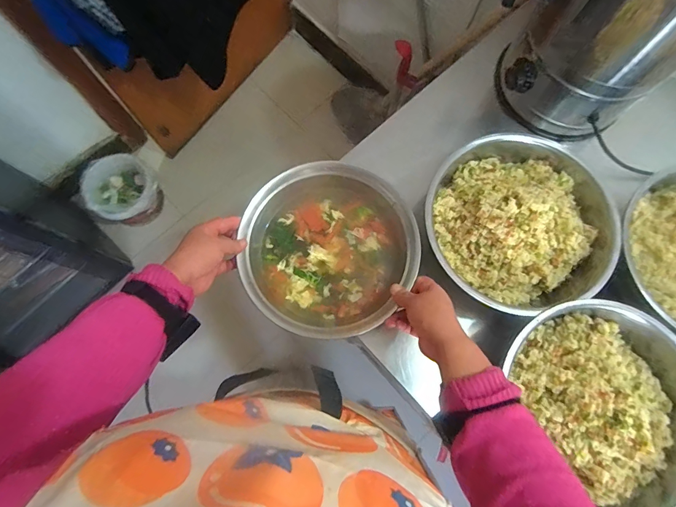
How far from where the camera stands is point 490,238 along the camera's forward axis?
58.5cm

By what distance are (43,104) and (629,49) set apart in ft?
5.099

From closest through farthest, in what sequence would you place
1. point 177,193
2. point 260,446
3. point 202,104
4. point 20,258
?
point 260,446, point 20,258, point 202,104, point 177,193

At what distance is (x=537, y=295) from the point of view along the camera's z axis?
0.619 meters

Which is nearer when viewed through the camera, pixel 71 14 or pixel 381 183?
pixel 381 183

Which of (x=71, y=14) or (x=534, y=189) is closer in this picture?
(x=534, y=189)

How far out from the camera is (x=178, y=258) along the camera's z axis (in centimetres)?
49.3

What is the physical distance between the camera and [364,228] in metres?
0.638

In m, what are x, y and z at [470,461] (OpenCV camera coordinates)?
(0.126, 0.198, 0.368)

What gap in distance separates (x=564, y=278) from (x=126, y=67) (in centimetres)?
115.9

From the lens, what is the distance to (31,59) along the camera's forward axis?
1119mm

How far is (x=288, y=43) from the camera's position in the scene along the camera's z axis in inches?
63.24

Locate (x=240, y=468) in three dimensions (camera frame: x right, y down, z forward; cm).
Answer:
(-6.3, 13.8, 24.4)

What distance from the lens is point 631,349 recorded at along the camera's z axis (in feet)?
1.961

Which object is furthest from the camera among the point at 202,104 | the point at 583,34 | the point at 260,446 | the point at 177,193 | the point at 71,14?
the point at 177,193

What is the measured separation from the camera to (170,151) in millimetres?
1538

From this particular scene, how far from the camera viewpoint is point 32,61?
112.6 cm

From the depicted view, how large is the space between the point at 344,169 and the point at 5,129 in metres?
1.233

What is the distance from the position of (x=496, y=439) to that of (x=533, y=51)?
606mm

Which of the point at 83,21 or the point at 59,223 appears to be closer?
the point at 83,21

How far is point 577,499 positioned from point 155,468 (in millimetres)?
326

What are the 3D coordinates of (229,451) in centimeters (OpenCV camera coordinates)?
(-7.4, 13.5, 25.9)

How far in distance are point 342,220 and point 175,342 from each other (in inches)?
12.29
